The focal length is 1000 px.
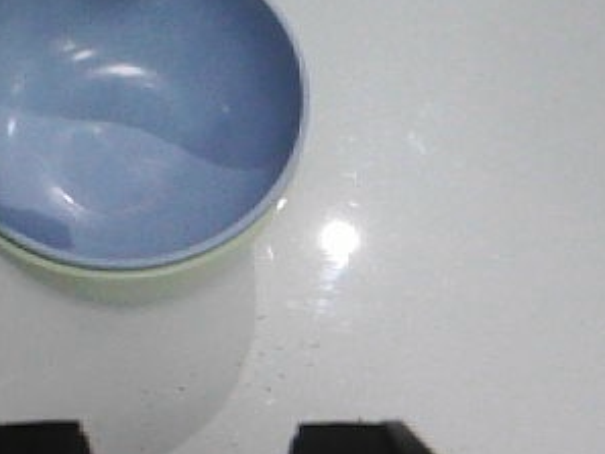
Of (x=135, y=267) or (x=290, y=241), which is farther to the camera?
(x=290, y=241)

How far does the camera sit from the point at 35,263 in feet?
1.072

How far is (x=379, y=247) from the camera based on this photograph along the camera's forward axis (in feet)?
1.358

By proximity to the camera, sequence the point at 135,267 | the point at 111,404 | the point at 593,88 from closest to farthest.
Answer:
1. the point at 135,267
2. the point at 111,404
3. the point at 593,88

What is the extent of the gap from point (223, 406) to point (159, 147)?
0.108 m

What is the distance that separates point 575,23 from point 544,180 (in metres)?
0.096

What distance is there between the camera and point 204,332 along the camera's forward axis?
382 millimetres

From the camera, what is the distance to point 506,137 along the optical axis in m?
0.453

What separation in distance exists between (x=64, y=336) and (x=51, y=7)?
0.416 feet

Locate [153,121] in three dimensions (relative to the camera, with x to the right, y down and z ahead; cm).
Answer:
(-6.1, -4.3, 40.6)

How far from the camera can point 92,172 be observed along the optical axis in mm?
394

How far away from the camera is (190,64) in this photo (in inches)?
15.93

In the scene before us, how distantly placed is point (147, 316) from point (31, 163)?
0.075 m

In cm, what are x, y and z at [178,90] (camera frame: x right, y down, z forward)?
(-5.1, -5.6, 40.8)

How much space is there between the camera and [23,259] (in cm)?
32.9

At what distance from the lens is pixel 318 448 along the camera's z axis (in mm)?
106

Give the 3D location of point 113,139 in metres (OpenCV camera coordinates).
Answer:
(-0.076, -0.036, 0.400)

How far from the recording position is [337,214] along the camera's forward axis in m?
0.420

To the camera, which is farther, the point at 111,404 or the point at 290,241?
the point at 290,241

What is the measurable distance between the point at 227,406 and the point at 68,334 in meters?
0.066

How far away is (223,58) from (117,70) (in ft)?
0.145

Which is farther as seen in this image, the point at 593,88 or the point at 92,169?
the point at 593,88

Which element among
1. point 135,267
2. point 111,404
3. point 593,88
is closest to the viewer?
point 135,267
